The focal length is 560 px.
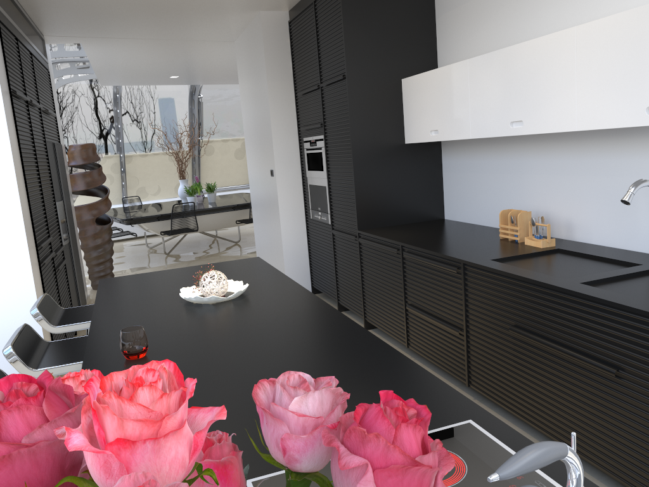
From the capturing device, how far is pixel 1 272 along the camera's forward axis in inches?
145

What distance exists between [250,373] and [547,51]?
2.36 meters

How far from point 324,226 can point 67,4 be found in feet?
9.59

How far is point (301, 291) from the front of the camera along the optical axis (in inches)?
109

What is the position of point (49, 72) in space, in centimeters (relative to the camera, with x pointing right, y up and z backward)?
(-289, 180, -592)

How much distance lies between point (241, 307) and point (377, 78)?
2.62 metres

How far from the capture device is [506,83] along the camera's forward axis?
334 centimetres

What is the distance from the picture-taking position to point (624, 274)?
2.59 meters

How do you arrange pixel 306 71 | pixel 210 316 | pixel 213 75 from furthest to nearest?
pixel 213 75
pixel 306 71
pixel 210 316

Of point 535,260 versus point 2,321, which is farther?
point 2,321

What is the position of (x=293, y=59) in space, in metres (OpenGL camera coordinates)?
(-0.31, 1.83, -5.59)

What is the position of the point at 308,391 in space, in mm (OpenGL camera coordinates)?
(-9, -85, -323)

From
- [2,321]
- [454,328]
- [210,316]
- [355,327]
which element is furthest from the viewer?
[2,321]

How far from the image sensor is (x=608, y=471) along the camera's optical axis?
235cm

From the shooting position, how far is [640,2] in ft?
9.27

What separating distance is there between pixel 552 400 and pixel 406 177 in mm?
2449

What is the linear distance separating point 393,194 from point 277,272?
175 cm

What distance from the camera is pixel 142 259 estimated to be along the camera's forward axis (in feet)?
30.1

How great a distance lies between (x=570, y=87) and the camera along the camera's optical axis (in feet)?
9.45

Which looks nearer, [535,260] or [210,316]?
[210,316]

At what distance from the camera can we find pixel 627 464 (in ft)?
7.42

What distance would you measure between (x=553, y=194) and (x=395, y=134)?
1.46 meters

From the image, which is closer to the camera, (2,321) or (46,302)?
(46,302)
